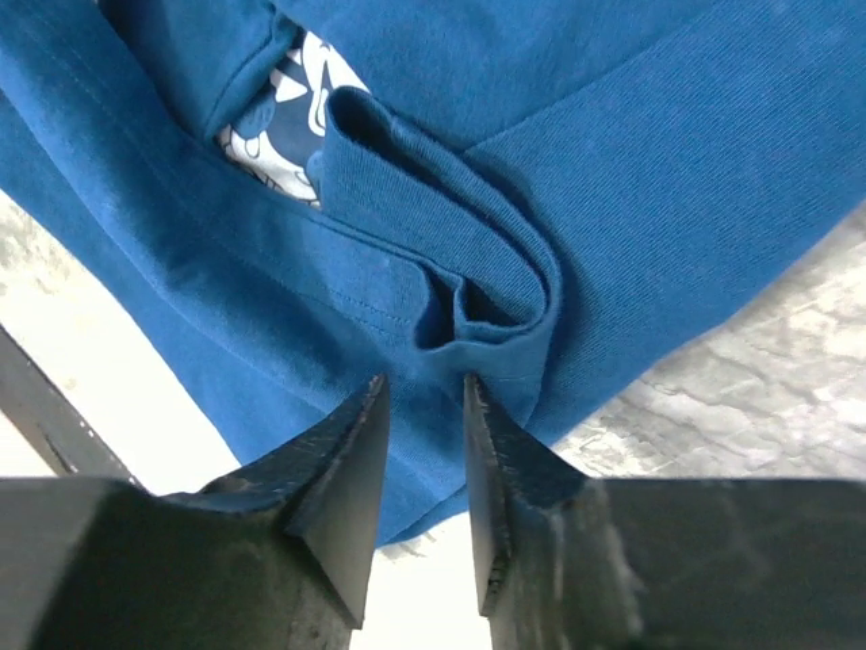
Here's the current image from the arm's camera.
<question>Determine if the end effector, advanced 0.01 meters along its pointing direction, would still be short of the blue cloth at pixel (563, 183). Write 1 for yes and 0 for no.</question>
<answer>1</answer>
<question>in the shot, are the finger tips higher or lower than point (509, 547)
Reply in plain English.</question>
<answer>In the shot, the finger tips appear higher than point (509, 547).</answer>
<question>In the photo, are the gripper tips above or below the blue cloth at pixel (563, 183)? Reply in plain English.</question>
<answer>In the photo, the gripper tips are below the blue cloth at pixel (563, 183).</answer>
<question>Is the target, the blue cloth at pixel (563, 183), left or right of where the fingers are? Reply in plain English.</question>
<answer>From the hand's current position, the blue cloth at pixel (563, 183) is to the right.</answer>
